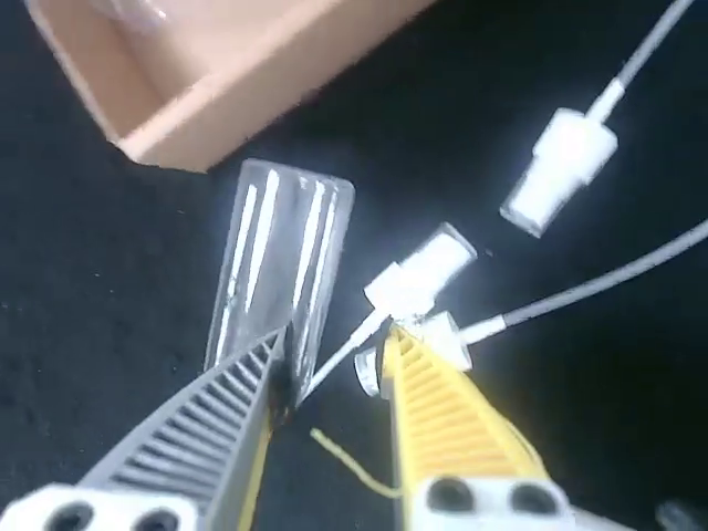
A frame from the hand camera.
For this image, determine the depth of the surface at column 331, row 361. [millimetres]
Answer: 232
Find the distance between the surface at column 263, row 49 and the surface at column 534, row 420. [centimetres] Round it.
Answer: 18
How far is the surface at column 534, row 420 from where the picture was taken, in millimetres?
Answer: 211
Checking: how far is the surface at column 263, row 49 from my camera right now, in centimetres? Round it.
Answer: 16
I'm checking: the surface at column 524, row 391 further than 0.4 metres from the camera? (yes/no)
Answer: No
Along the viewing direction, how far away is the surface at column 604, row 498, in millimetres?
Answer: 207
